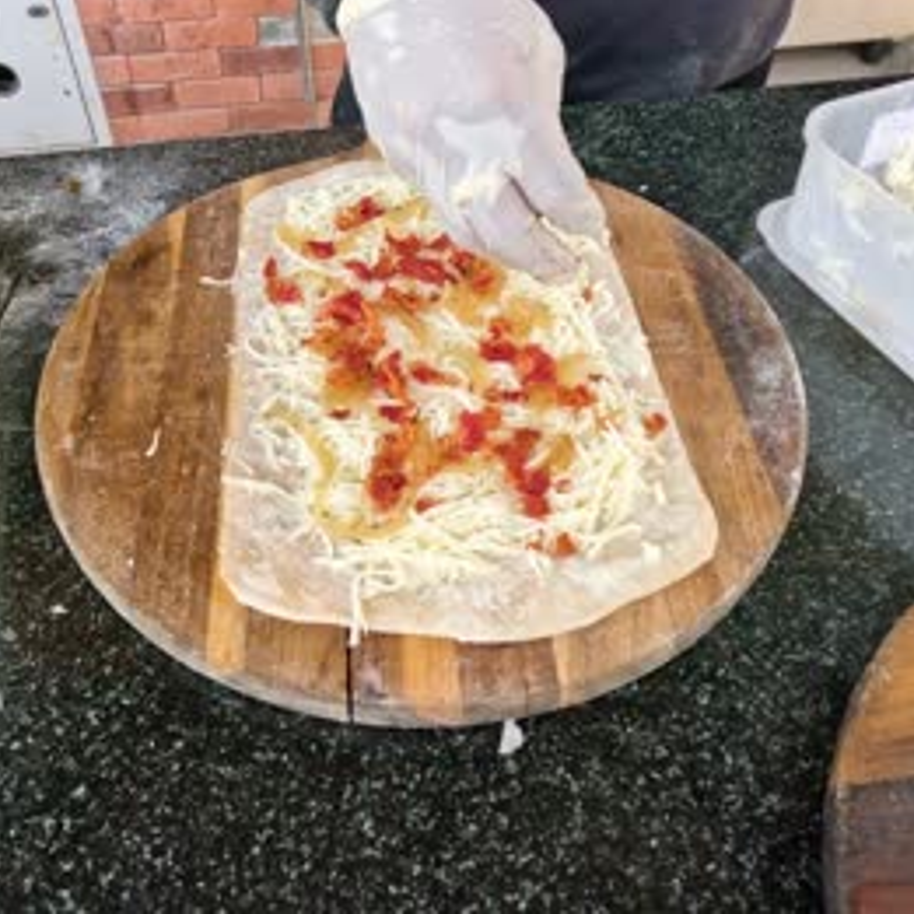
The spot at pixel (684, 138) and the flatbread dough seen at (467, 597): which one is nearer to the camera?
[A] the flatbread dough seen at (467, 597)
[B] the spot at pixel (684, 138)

A

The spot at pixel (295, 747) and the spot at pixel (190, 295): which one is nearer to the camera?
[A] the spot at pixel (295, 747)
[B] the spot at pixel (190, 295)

A

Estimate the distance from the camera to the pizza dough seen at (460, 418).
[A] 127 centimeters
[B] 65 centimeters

B

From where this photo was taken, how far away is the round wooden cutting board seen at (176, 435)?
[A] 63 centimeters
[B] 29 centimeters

A

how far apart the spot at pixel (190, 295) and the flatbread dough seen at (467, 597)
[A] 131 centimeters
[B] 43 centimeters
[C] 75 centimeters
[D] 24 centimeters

D

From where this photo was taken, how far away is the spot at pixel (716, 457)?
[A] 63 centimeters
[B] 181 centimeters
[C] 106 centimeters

A

